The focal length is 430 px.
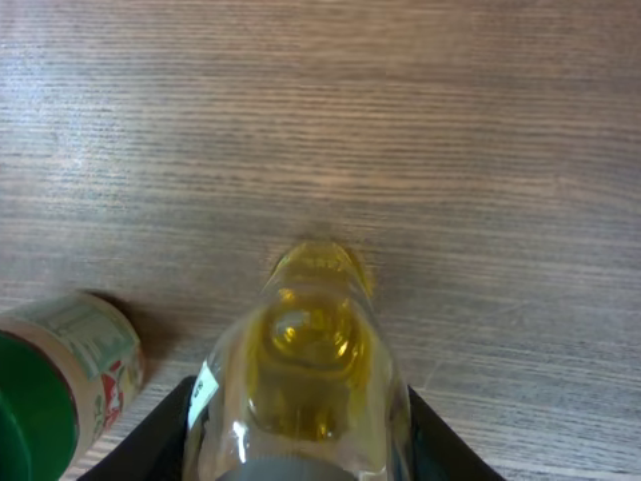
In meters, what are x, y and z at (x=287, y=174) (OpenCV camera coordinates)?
(-0.015, -0.030, 0.195)

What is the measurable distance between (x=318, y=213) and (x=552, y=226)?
10.2 centimetres

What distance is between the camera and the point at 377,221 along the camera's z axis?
19.6 cm

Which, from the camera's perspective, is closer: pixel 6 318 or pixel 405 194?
pixel 6 318

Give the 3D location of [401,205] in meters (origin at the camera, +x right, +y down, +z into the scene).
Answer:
(0.035, -0.016, 0.195)

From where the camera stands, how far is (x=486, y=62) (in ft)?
0.614

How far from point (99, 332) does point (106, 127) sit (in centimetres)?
9.3

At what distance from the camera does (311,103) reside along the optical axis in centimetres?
19.1

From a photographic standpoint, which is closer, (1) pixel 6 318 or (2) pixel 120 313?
(1) pixel 6 318

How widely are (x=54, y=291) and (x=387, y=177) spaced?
0.556ft

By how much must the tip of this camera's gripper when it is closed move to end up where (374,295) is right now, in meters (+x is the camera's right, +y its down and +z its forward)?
(0.030, -0.009, 0.105)

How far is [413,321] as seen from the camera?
0.658ft

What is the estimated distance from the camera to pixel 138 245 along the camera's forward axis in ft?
0.658

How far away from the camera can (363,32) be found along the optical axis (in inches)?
7.38

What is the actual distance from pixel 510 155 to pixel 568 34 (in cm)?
5.4

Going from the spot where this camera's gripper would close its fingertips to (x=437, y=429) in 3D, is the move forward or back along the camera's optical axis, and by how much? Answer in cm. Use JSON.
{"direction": "back", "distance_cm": 2.4}

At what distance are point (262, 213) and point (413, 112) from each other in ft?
0.261

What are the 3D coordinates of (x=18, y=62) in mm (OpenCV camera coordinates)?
(-142, -84, 193)

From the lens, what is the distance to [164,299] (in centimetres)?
20.3

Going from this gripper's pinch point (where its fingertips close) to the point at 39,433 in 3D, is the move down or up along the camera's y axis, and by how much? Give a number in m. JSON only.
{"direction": "down", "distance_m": 0.026}

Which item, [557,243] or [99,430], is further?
[557,243]

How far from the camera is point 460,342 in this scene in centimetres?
20.1

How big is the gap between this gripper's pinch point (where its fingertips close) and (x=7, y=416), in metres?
0.092

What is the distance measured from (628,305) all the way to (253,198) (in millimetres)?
173

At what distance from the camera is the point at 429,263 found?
0.647ft
